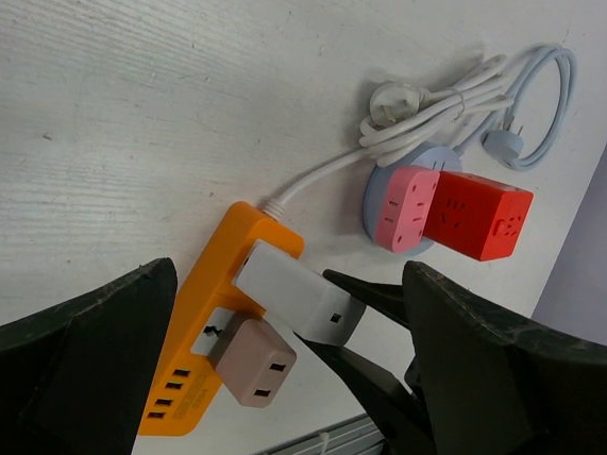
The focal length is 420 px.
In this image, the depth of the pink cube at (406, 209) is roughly 30.4 centimetres.
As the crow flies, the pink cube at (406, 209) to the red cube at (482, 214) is 6.8 centimetres.
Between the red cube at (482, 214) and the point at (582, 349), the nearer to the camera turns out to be the point at (582, 349).
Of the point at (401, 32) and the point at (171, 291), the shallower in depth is the point at (171, 291).
